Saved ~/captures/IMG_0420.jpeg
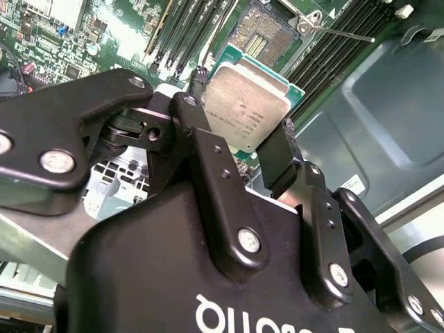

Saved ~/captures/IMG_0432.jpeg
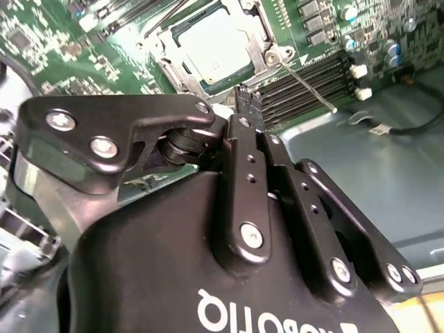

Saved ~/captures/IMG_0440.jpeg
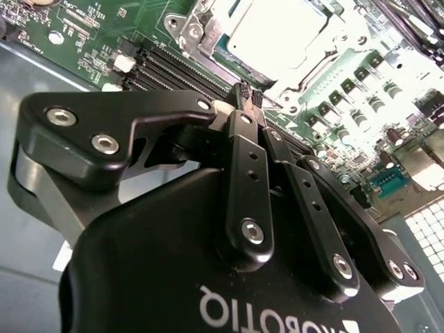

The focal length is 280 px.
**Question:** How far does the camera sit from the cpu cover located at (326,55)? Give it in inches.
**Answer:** 6.3 in

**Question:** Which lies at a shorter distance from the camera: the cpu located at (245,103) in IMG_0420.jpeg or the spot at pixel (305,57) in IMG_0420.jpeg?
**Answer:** the cpu located at (245,103) in IMG_0420.jpeg

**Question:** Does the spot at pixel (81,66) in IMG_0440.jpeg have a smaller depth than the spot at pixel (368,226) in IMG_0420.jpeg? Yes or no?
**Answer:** no

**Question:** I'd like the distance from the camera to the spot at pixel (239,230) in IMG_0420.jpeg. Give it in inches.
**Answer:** 2.7 in

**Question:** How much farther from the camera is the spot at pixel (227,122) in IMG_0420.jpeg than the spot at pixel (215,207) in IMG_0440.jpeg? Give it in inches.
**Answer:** 2.7 in

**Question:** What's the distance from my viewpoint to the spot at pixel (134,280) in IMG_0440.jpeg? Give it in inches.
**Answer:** 2.2 in

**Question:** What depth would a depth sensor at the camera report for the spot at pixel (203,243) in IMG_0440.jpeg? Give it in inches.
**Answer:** 2.8 in

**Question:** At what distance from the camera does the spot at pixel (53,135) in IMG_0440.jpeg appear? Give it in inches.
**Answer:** 2.7 in

